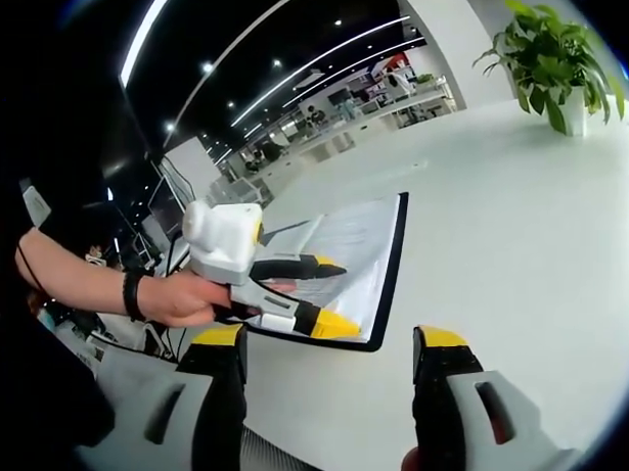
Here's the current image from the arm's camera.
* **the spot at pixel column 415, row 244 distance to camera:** 27 centimeters.
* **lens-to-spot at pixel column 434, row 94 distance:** 184 centimeters.
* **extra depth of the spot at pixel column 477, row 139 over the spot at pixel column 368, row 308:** 19 centimeters.
